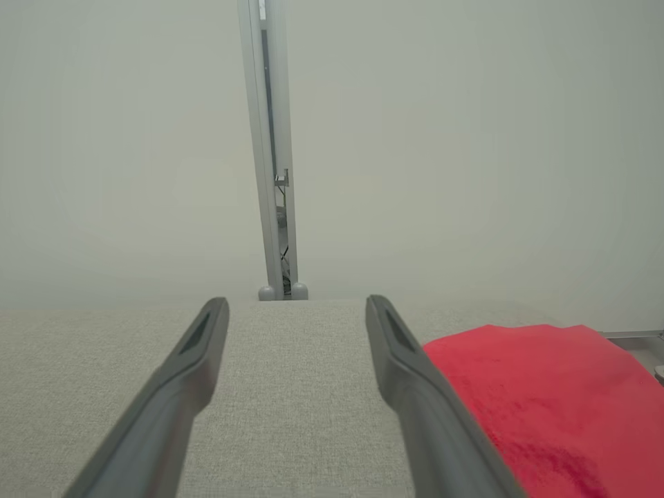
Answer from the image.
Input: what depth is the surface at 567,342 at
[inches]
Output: roughly 12.0 inches
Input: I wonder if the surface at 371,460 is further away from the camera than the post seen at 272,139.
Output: nope
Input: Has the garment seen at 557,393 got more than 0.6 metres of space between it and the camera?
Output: nope
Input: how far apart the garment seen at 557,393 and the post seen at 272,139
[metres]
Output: roughly 0.628 metres
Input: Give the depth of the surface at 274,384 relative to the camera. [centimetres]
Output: roughly 31.9 centimetres
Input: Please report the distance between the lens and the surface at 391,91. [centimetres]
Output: roughly 67.3 centimetres
